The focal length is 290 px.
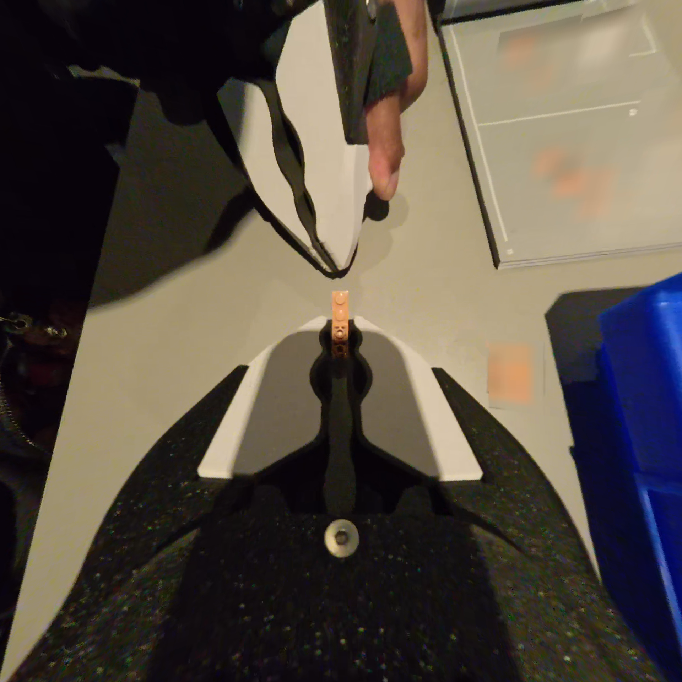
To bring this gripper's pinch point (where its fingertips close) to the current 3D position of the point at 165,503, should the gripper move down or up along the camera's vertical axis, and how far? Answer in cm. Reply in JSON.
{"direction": "down", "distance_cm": 4.2}

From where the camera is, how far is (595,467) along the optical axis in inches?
5.11

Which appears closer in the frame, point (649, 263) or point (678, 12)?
point (649, 263)

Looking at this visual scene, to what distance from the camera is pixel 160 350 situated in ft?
0.538

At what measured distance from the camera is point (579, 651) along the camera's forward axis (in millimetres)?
39

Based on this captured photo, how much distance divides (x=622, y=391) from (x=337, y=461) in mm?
120

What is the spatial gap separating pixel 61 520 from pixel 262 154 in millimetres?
206

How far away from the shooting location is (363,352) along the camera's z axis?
0.335 feet

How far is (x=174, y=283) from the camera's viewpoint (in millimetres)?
174

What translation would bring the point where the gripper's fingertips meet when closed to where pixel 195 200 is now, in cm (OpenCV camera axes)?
(-9.5, -8.3, 4.4)

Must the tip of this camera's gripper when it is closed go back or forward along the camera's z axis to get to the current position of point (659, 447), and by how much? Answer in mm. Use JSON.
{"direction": "back", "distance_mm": 47}

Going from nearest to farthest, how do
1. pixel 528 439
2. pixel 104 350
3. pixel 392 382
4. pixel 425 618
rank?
pixel 425 618
pixel 392 382
pixel 528 439
pixel 104 350

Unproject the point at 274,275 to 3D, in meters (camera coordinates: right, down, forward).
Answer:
(-0.039, -0.039, 0.169)

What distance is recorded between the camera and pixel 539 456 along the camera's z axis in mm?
133

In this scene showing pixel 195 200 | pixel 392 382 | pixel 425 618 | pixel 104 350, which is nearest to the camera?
pixel 425 618

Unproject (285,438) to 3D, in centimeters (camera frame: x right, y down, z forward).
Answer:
(-1.4, 2.4, 7.1)

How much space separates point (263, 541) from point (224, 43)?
17.2 cm

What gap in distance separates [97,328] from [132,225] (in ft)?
0.232

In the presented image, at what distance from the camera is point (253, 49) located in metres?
0.116

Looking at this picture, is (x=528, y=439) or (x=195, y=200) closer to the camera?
(x=528, y=439)

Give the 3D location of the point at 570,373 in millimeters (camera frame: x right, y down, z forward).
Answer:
(113, 16, 141)

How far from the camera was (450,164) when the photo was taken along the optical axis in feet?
0.579

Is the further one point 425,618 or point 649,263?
point 649,263

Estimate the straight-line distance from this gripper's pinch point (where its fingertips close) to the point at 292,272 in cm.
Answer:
4.8

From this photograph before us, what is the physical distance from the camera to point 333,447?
0.468 feet

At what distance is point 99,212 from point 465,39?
0.278m

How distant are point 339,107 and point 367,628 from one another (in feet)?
0.464
